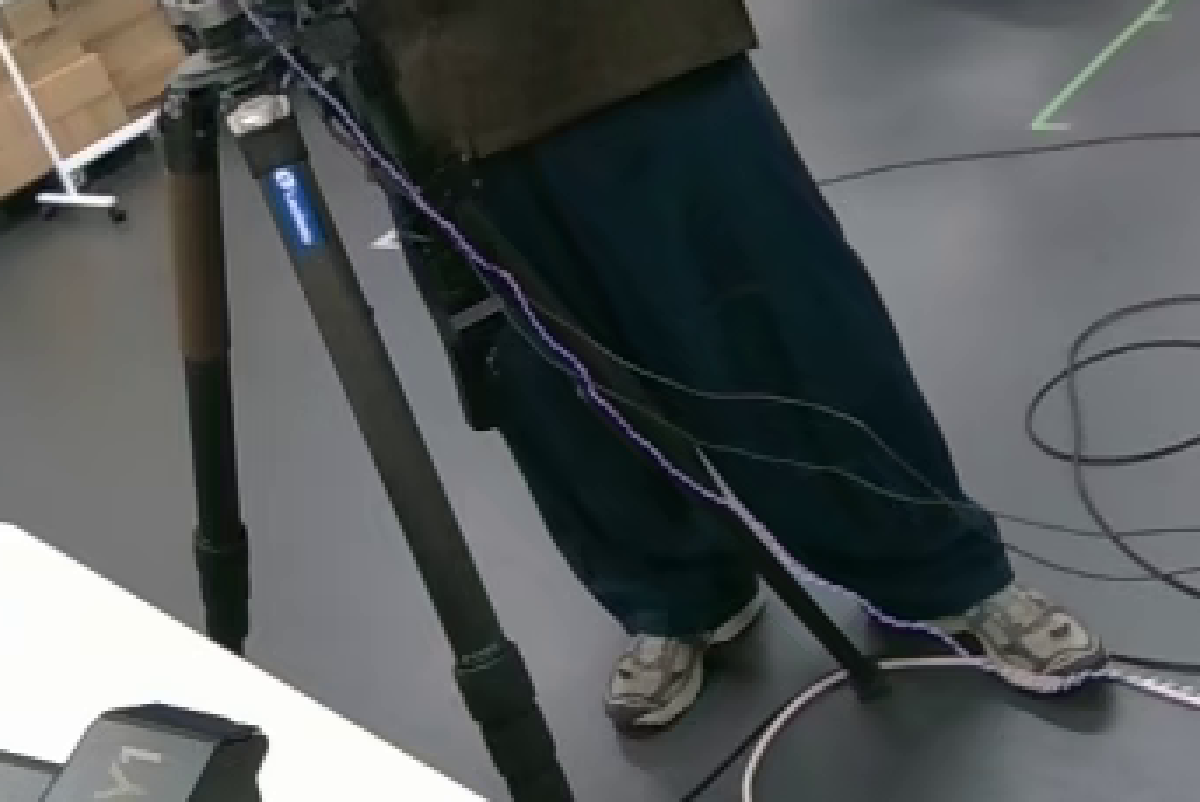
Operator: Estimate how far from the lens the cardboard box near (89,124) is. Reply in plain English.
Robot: In camera coordinates, the cardboard box near (89,124) has a depth of 196.0 inches.
